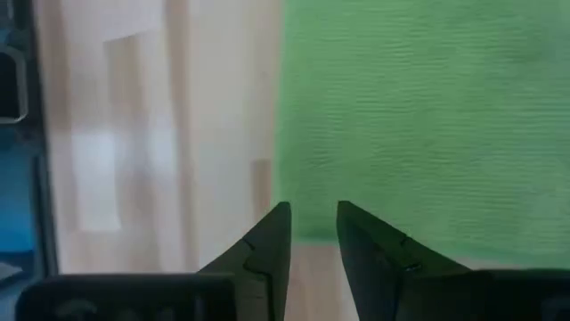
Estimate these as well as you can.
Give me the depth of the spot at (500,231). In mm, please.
About 107 millimetres

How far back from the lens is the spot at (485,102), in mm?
About 107 millimetres

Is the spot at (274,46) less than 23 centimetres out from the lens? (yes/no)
Yes

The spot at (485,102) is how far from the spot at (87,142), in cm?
About 20.3 centimetres

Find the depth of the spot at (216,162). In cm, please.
About 14.4 centimetres

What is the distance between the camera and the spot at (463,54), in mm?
About 108 millimetres

